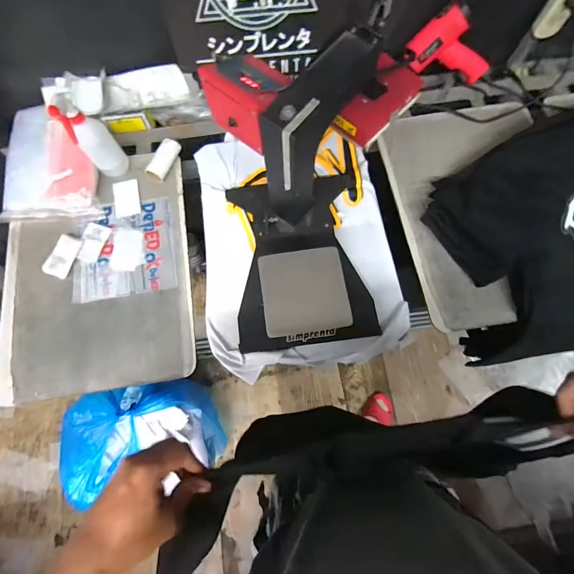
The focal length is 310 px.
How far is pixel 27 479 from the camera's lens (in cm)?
129.6

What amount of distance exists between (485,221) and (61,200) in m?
0.937

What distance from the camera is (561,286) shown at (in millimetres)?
660

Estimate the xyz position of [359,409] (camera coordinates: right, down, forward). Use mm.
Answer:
(316, 536, 1361)

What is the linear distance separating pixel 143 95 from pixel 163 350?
24.60 inches

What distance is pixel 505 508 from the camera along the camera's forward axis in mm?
1252

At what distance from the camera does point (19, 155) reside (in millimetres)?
776

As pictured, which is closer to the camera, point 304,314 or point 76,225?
point 304,314

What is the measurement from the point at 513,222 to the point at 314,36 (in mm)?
599

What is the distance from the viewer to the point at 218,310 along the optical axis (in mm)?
683

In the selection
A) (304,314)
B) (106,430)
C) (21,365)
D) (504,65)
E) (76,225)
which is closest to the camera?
(304,314)

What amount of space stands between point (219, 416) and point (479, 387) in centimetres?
114.3

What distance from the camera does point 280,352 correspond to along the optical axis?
0.643 m

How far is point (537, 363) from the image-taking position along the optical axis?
1.255 m

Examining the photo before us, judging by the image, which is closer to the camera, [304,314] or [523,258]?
[304,314]

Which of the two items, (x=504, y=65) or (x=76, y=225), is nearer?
(x=76, y=225)

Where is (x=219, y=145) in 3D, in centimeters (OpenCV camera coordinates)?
(-17.3, -36.2, 79.4)

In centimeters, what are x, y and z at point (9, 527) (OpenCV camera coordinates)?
(-109.9, 95.4, 123.4)

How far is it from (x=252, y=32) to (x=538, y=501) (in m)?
1.849

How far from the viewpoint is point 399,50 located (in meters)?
0.785

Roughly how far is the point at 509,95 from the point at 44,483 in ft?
7.052

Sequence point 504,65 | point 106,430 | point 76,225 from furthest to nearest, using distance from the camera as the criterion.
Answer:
point 106,430
point 504,65
point 76,225

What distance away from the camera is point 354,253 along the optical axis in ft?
2.325
